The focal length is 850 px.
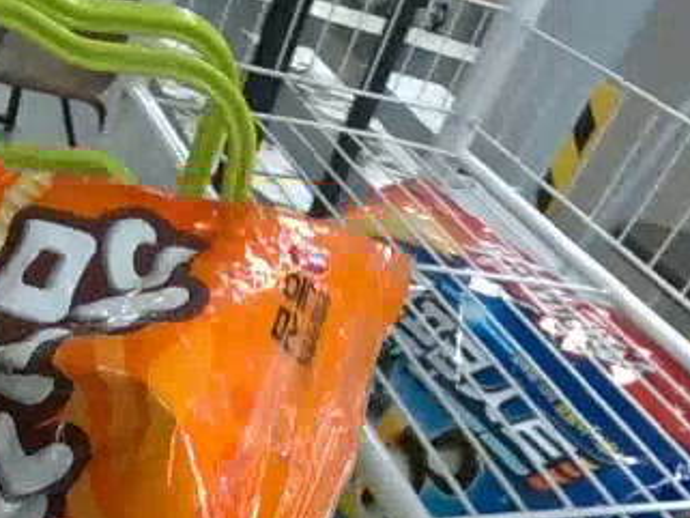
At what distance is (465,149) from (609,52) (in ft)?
5.48

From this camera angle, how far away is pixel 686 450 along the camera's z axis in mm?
437

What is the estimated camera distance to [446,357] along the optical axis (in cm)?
47.8

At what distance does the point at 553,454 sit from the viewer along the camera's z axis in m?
0.43

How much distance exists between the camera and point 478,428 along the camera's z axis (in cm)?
44.5

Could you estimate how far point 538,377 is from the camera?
463mm

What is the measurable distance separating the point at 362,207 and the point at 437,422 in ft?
0.64

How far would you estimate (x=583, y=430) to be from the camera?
44.4cm

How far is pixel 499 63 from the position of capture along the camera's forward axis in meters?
0.61

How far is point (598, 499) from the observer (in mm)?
419

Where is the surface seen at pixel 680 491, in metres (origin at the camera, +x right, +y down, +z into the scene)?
(0.161, 0.113, 0.417)

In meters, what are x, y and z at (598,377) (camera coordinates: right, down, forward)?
(0.135, 0.064, 0.465)

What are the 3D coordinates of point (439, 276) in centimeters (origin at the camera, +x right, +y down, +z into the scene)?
(5.4, 1.1, 50.8)

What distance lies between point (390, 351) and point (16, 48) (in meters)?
1.75

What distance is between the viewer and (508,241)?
0.55m
